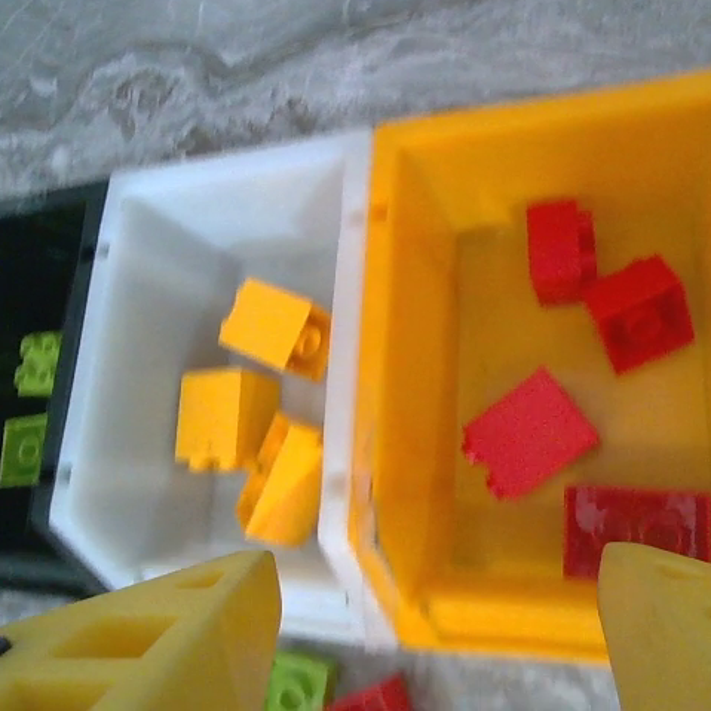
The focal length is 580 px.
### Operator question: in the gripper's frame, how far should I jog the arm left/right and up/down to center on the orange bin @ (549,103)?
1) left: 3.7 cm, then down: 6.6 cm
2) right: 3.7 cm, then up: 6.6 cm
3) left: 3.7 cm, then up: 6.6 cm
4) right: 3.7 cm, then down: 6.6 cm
2

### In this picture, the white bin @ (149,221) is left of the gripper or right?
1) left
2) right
1

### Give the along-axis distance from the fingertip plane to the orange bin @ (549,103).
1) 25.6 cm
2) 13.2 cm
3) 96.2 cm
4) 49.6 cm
2

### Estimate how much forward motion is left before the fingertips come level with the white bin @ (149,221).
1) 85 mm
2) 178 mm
2

